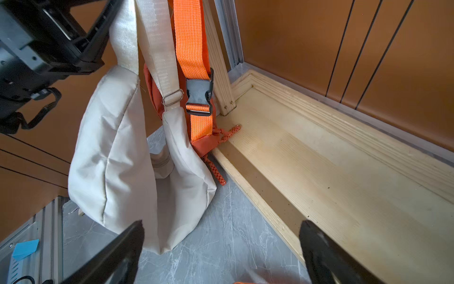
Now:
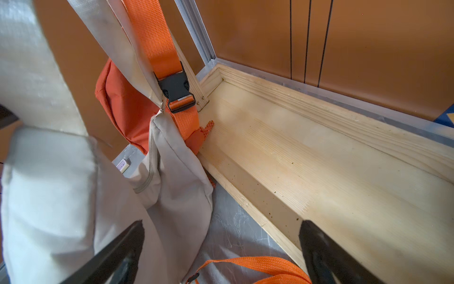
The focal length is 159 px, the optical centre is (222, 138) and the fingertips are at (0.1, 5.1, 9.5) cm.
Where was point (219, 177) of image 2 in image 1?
[247, 187]
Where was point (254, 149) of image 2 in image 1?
[285, 165]
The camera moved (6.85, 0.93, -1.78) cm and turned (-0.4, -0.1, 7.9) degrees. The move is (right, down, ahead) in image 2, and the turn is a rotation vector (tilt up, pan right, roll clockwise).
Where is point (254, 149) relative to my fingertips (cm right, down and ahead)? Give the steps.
In image 1: (285, 165)
Lens distortion: small
Corrected for the turn = (285, 165) rotated by (0.4, 0.1, -7.9) degrees = (288, 155)
Disparity in x = 288 - 254 = 34 px
Pixels from centre = 288 - 222 = 66 px
Depth = (focal length · move right - pixels from centre · move ahead) / disparity = (159 · 6.85 - 66 · (-1.78)) / 34 = (1089.15 - (-117.48)) / 34 = 1206.63 / 34 = 35.5 cm
Right of the camera ≈ 7.3 cm
Down from the camera ≈ 2.2 cm
Offset = (right, down, depth) - fingertips = (7.3, 2.2, 35.5) - (0.1, 5.1, 9.5) = (7.2, -2.9, 26.0) cm
If I closed now, would that point be between the fingertips? no
